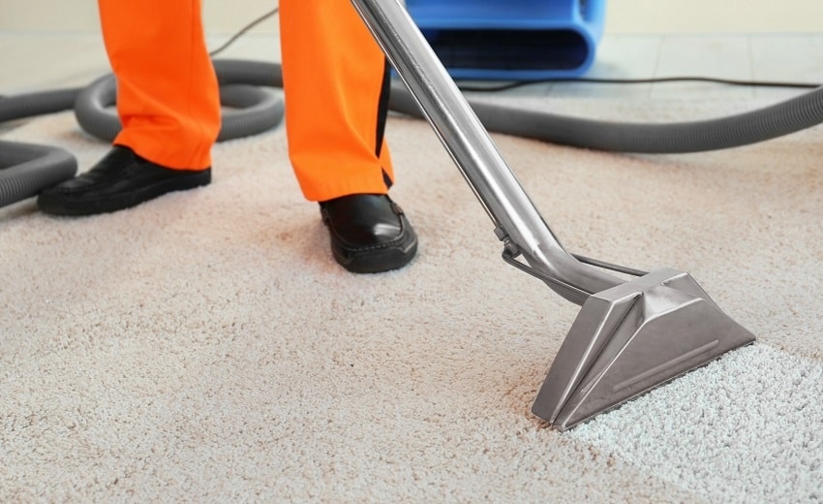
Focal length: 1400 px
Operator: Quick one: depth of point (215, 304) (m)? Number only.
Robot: 1.93
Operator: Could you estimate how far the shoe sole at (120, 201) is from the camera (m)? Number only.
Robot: 2.26
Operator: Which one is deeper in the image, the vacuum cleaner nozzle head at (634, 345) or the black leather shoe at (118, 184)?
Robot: black leather shoe
